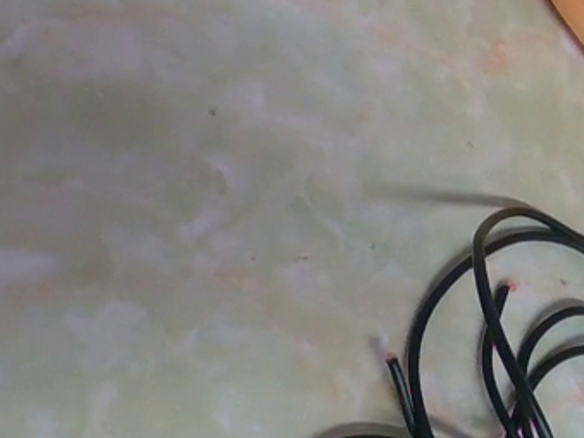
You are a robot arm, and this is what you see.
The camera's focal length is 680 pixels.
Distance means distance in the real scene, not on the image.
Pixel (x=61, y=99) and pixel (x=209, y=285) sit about fifty-nine millimetres from each other.
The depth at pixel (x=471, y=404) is two hundred thirteen millimetres.
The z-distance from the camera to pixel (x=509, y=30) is two hundred forty-one millimetres.
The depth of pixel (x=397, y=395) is two hundred millimetres.
